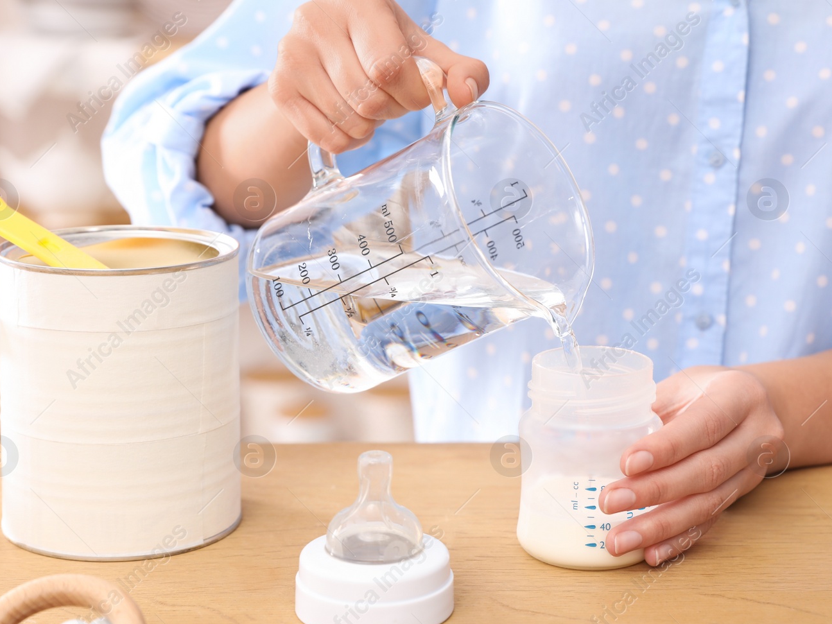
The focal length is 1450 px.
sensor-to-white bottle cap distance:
534 mm
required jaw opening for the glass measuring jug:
111 mm
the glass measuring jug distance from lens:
543 mm
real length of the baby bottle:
90 mm
